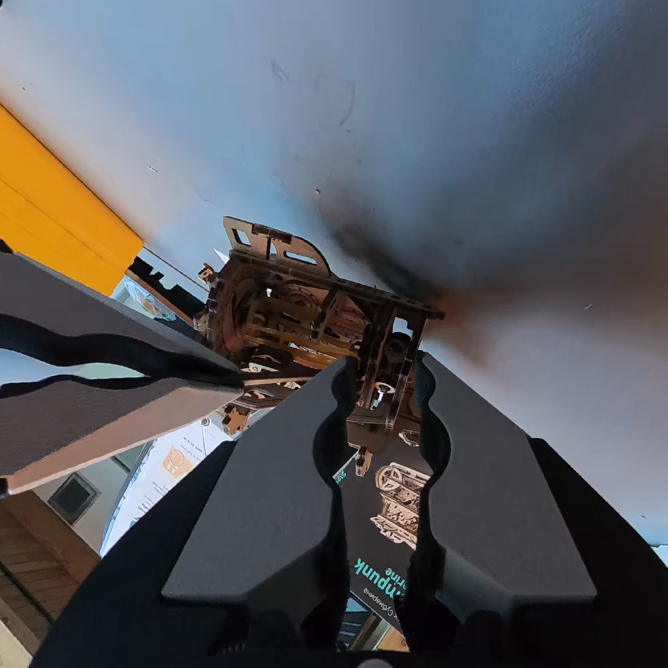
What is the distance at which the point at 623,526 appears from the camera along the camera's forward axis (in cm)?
6.3

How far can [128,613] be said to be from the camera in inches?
2.38

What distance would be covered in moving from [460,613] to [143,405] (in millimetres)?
95

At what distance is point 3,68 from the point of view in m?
0.324

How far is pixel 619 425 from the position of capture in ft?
0.450

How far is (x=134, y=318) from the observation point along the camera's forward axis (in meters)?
0.130

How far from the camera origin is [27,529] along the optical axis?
4.177 meters

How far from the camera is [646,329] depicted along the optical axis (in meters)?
0.094

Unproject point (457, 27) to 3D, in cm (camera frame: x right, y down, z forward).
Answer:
(2.2, -5.0, 7.7)

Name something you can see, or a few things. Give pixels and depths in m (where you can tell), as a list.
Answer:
- pale table [482,89]: 0.081 m
- wooden model [316,308]

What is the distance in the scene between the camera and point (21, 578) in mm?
3573

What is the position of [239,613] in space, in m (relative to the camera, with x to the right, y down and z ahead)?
(-0.014, 0.043, 0.059)

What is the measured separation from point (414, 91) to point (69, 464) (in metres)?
0.116

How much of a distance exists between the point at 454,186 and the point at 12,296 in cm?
11.2

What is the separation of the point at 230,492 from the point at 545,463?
6.5cm

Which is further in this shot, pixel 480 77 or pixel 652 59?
pixel 480 77
